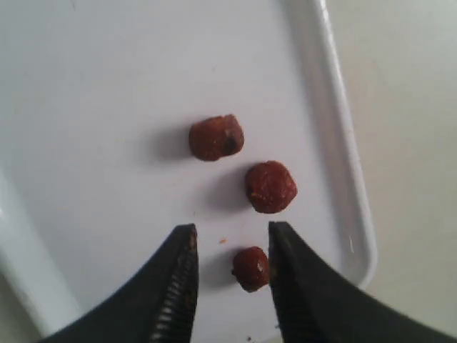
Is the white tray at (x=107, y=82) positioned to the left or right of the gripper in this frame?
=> left
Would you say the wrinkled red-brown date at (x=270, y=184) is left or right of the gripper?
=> right
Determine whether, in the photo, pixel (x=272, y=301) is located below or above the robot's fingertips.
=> below
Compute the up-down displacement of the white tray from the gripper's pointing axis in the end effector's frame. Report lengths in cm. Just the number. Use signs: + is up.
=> 4.5
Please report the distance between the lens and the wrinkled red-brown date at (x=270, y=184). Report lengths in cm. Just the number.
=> 18.0
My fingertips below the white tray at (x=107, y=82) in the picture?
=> yes
